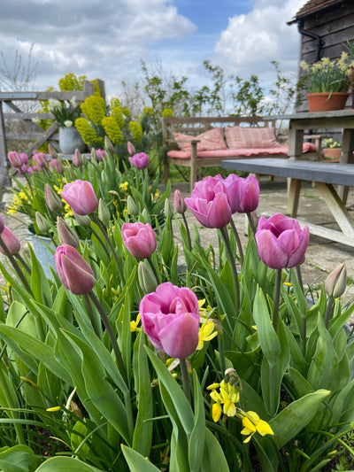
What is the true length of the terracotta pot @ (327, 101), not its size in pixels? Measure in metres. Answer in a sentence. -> In real life, the terracotta pot @ (327, 101) is about 0.26m long.
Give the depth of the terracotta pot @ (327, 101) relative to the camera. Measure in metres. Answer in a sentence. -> The camera's distance to the terracotta pot @ (327, 101) comes out to 4.01m.
